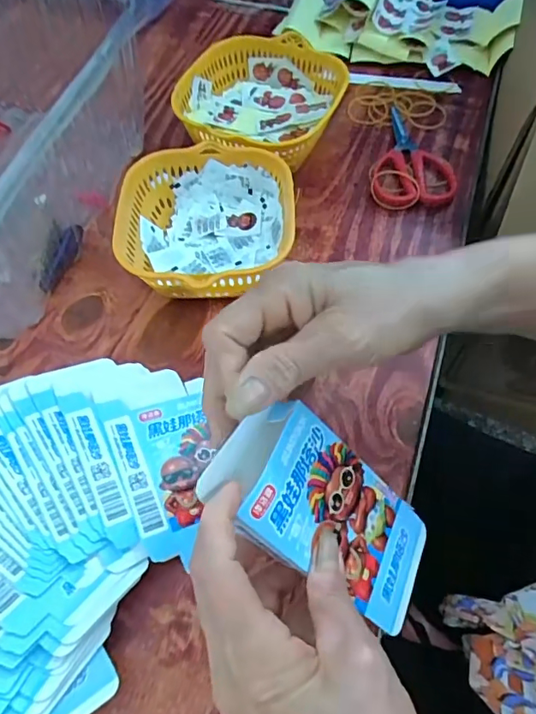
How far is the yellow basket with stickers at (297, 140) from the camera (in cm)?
49.1
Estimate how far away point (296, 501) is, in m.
0.249
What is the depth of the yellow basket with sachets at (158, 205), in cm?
42.3
